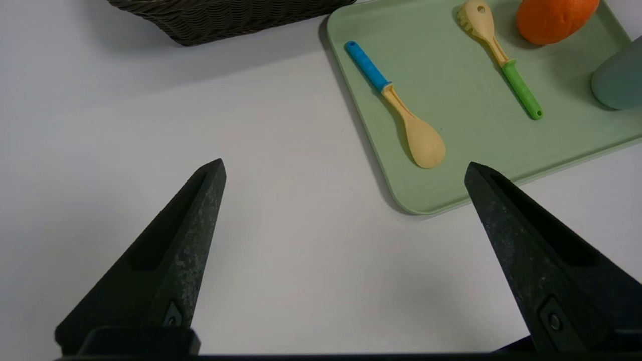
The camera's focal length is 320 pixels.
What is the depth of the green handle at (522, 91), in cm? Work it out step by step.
Physical span ~ 7.8 cm
Edges: (506, 62), (537, 119)
Span in the image = sqrt((537 - 506)**2 + (119 - 62)**2) = 65 px
Depth = focal length * physical span / span in the image = 320 * 7.8 / 65 = 38.4 cm
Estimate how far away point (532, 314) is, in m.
0.09
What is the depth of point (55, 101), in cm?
34.4
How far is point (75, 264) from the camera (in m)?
0.30
